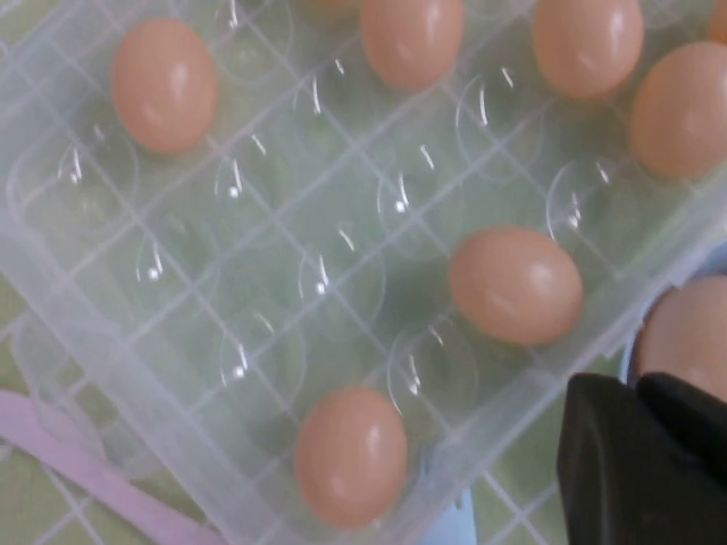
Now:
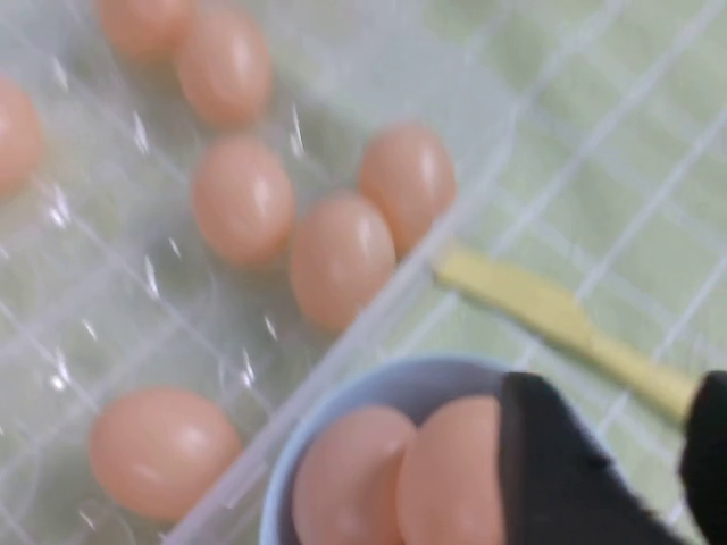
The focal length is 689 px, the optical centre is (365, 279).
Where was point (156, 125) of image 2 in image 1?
out of view
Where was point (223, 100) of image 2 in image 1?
out of view
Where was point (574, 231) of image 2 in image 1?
out of view
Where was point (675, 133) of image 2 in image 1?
out of view
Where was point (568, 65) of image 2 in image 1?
out of view
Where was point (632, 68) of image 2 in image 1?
out of view
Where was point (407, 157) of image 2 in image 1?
out of view
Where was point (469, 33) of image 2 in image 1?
out of view
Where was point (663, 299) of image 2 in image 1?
out of view
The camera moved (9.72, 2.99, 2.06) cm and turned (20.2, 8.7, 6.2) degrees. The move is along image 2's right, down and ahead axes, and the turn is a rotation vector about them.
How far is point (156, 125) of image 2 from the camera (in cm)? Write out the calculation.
Match in image 1: out of view, so can't triangulate
Estimated depth: about 34.5 cm
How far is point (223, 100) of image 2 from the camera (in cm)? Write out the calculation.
Match in image 1: out of view, so can't triangulate
Estimated depth: about 31.2 cm
